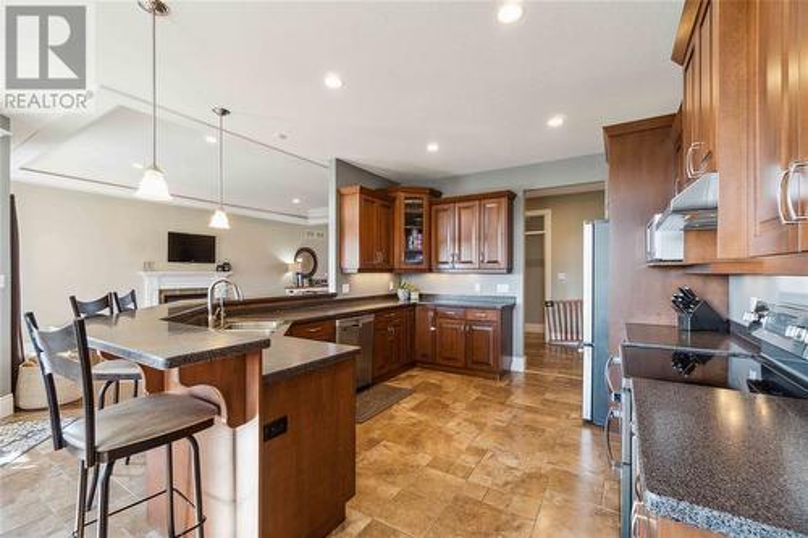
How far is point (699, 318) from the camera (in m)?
2.37
